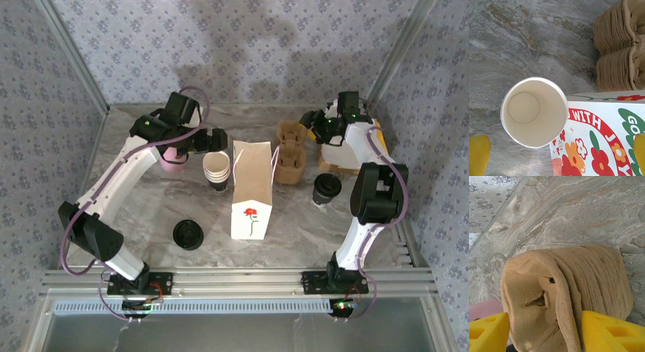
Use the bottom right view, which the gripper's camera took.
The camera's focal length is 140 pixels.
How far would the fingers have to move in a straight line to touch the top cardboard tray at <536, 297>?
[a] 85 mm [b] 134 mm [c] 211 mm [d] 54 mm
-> [a] 85 mm
